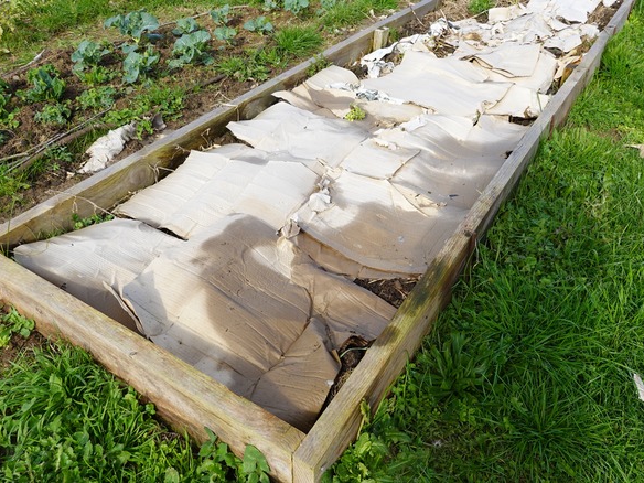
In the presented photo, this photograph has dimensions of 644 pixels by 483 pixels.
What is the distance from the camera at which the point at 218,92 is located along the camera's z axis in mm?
4148

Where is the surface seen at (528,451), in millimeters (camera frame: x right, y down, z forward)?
(766, 778, 1942)

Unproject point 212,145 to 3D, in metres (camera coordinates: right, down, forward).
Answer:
(-0.72, -0.63, 3.51)

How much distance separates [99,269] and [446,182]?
197cm

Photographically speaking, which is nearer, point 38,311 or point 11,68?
point 38,311

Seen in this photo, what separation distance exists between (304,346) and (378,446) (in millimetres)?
571

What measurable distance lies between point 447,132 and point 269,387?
235 cm

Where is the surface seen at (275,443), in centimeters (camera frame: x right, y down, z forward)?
(-14, 62, 163)

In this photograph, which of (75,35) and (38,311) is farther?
(75,35)

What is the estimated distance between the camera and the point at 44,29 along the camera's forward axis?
5367 mm

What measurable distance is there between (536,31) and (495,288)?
12.8 feet

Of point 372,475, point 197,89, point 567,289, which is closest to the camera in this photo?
point 372,475

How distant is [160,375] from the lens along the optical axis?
1.83 meters

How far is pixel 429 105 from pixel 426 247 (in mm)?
1721

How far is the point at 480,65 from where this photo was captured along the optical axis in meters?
4.75

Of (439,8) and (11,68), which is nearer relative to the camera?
(11,68)

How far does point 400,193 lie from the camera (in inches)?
117

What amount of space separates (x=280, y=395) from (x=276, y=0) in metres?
4.99

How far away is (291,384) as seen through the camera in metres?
2.07

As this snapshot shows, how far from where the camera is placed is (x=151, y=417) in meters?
2.01

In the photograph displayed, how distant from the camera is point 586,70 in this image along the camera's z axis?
168 inches

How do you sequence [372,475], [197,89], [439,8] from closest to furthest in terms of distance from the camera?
[372,475]
[197,89]
[439,8]

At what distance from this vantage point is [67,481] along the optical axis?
5.82 feet
